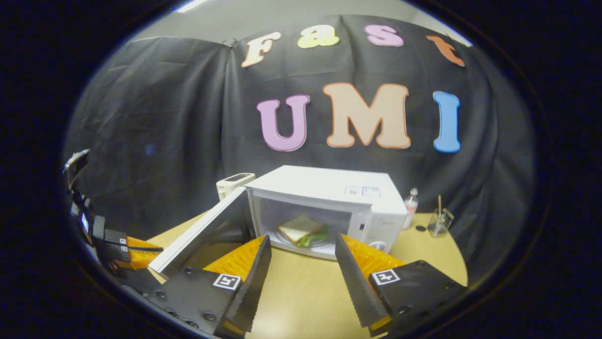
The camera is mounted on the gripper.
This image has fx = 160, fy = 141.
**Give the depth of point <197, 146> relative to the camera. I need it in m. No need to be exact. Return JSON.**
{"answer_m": 0.82}

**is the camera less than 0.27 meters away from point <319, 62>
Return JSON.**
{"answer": false}

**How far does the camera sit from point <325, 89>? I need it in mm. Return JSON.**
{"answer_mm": 641}

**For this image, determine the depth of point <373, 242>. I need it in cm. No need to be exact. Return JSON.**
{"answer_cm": 31}

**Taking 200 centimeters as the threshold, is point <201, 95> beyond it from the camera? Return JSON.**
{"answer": false}

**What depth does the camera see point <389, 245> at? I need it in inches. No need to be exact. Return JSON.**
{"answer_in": 11}

